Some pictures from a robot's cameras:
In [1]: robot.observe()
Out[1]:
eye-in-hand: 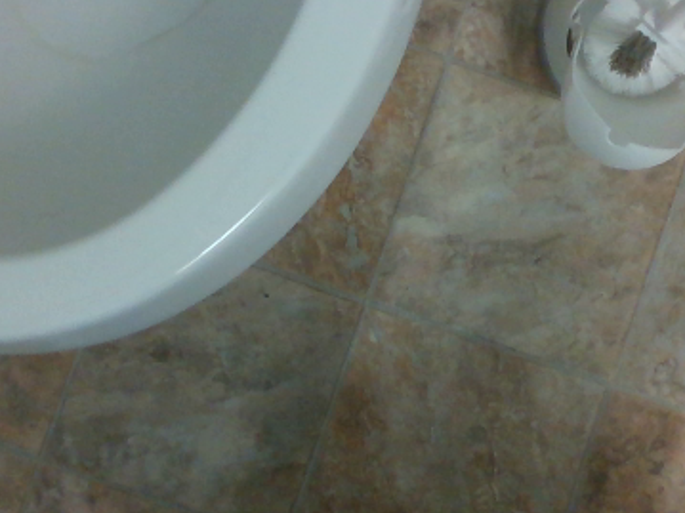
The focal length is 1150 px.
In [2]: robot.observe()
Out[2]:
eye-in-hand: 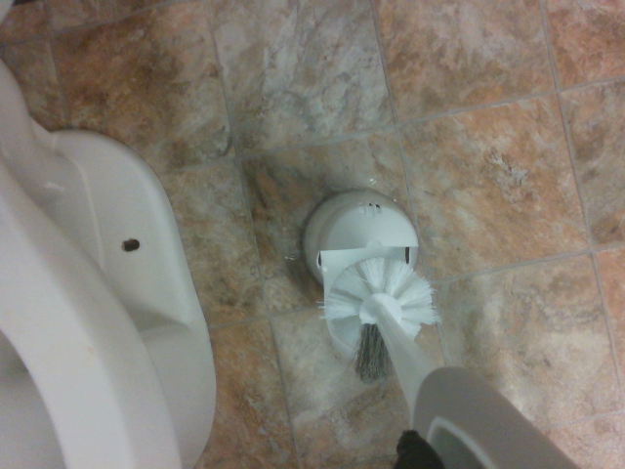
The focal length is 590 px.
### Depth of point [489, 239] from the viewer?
76.6 cm.

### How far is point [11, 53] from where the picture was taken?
77.9 cm.

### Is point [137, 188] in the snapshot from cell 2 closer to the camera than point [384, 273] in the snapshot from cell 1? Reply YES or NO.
YES.

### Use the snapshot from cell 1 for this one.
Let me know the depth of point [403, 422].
88.0 cm.

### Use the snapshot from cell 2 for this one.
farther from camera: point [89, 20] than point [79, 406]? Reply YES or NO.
YES.

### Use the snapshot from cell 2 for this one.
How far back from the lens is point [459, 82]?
77.5 cm.

